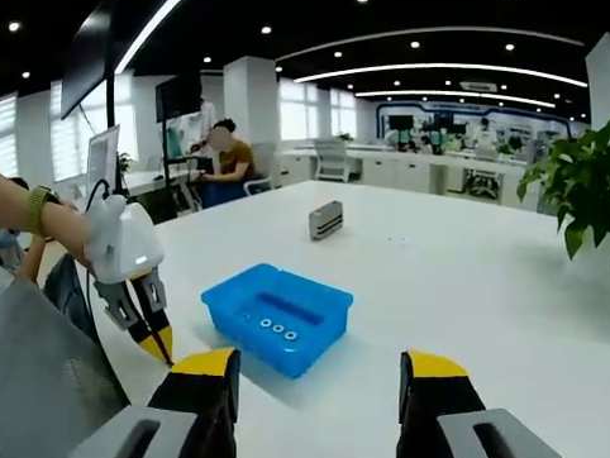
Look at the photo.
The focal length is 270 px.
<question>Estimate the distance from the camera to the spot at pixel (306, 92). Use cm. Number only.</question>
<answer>540</answer>
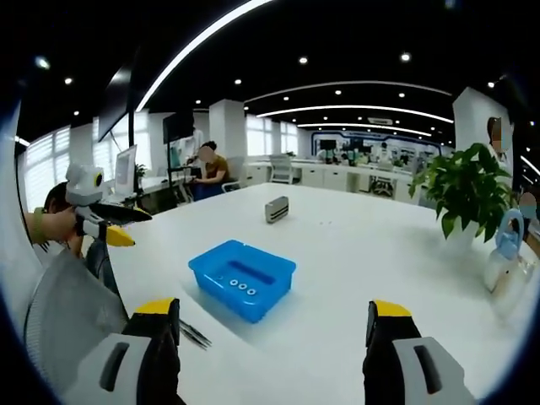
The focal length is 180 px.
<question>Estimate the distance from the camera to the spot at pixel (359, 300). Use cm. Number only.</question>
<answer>26</answer>
